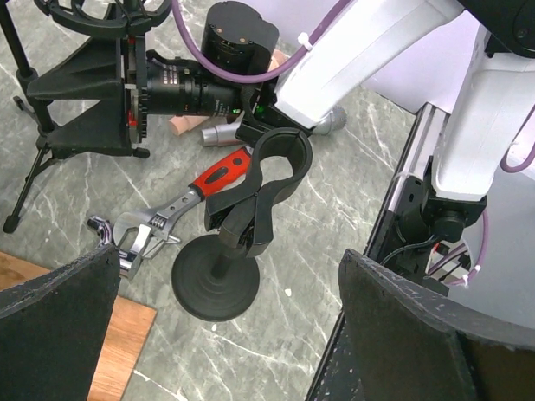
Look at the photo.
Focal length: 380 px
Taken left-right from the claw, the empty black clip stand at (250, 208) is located 0.010 metres to the right.
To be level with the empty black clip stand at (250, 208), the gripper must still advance 0.085 metres.
